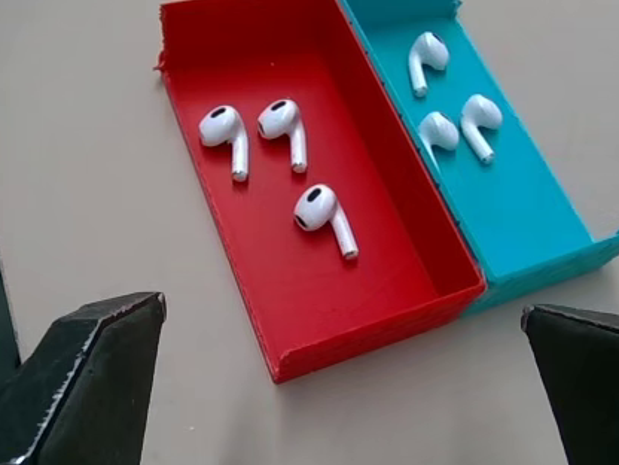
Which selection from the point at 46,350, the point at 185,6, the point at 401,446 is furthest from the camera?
the point at 185,6

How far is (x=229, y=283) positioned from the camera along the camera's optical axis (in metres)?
0.21

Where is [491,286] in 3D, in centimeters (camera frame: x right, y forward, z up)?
(6.1, 19.5, -1.8)

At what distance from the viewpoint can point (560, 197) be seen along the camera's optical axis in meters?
0.25

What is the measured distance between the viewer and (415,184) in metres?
0.22

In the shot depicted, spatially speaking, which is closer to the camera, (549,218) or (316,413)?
(316,413)

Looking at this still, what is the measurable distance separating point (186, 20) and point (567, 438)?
21.0 centimetres

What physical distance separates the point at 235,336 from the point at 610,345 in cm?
14.6

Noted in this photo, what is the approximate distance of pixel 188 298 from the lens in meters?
0.21

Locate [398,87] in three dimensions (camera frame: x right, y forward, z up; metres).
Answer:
(0.040, 0.272, 0.065)

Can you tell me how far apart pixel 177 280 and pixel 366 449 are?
0.09 metres

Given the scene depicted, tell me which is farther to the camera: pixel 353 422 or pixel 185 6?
pixel 185 6

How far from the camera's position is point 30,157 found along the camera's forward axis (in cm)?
23.0

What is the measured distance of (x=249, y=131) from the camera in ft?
0.81

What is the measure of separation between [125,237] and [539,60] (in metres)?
0.21

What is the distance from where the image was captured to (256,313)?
0.20 metres

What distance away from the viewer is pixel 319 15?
0.26m

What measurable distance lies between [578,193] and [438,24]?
4.15 inches

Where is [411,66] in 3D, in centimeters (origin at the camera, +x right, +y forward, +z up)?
(4.7, 27.4, 7.5)

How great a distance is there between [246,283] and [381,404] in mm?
64

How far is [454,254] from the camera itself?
204mm

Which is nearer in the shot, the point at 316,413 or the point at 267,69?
the point at 316,413

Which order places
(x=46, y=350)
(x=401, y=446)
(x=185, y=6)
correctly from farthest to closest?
(x=185, y=6) > (x=401, y=446) > (x=46, y=350)
